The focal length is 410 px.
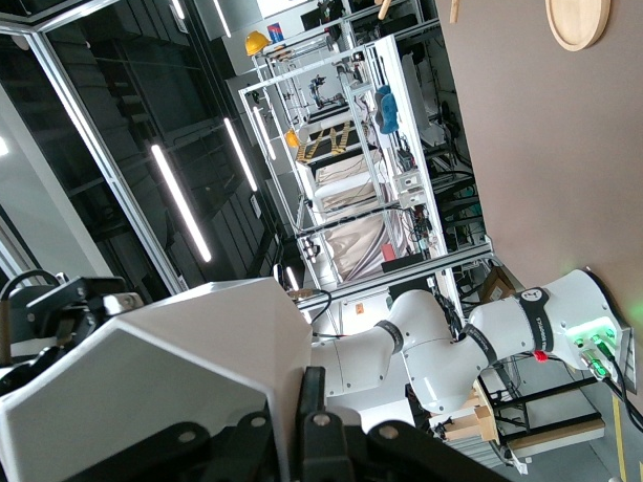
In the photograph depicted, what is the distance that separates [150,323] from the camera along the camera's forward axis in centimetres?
12.9

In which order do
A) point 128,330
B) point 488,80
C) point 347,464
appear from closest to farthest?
1. point 347,464
2. point 128,330
3. point 488,80

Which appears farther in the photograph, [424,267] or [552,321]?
[424,267]

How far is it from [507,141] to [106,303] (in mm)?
1019

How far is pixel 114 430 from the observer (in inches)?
5.66

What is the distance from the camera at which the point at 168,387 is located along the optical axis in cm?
15.9

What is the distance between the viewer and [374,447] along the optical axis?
107 mm

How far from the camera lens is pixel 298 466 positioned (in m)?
0.118

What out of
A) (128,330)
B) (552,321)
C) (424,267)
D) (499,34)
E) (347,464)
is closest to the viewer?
(347,464)

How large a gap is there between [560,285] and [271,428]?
861 mm

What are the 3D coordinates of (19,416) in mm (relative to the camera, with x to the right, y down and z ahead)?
(-90, 52, 121)

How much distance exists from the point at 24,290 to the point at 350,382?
607 millimetres

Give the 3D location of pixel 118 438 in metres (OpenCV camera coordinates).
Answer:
(-0.073, 0.071, 0.145)

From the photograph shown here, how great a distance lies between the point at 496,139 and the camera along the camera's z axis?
3.605 ft

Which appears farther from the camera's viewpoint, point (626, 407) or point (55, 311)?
point (626, 407)

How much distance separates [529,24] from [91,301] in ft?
2.747

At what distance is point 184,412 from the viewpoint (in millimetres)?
166

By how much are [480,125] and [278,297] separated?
1.184m

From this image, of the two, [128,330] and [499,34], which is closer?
[128,330]

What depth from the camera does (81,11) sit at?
128.9 cm

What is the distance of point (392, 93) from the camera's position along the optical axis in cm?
274.9

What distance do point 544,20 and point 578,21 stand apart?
0.118 metres

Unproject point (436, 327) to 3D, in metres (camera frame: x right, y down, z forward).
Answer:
(0.243, 0.182, 0.850)
